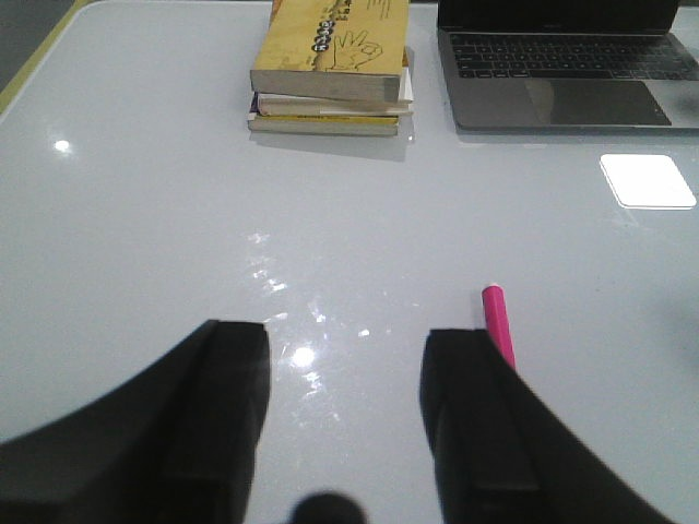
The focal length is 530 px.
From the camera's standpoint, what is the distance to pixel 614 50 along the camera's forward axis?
2.155ft

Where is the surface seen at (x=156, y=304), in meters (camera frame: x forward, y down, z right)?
(0.405, 0.050, -0.146)

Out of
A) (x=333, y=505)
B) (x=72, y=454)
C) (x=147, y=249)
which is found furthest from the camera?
(x=147, y=249)

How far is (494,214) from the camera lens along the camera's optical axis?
1.561 feet

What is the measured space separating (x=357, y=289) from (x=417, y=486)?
0.148m

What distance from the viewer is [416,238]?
455 mm

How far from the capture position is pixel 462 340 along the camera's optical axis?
109mm

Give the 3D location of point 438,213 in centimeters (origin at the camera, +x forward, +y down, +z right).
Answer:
(47.6, -2.2, 7.8)

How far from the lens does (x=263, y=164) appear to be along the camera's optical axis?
51.9cm

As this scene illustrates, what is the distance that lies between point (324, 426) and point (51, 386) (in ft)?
0.602

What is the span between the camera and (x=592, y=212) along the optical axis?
47.9 cm

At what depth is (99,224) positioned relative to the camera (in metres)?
0.460

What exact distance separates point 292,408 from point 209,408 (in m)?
0.277

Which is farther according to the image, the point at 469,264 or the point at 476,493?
the point at 469,264

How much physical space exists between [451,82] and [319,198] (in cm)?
23.2

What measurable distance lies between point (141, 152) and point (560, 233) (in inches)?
15.70

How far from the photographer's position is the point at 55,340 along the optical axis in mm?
383

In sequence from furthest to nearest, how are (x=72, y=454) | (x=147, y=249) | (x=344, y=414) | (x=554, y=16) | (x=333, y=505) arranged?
(x=554, y=16), (x=147, y=249), (x=344, y=414), (x=333, y=505), (x=72, y=454)

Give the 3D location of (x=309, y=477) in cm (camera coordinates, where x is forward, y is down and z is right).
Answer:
(32.2, 14.3, -2.4)

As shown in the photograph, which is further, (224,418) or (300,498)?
(300,498)

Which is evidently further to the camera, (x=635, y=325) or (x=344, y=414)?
(x=635, y=325)

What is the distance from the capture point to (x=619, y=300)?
0.414 metres

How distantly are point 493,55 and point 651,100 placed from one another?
0.594 feet
